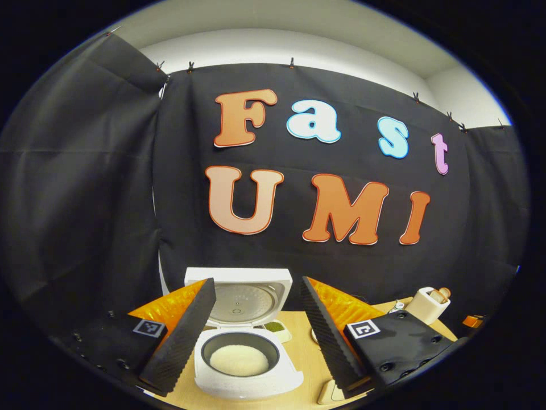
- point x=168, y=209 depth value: 771 mm
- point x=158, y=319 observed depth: 71 mm
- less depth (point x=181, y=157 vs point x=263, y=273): point x=263, y=273
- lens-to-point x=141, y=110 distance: 551 mm
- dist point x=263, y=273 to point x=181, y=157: 693 mm
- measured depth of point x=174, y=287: 826 mm
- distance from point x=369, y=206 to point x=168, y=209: 930 mm
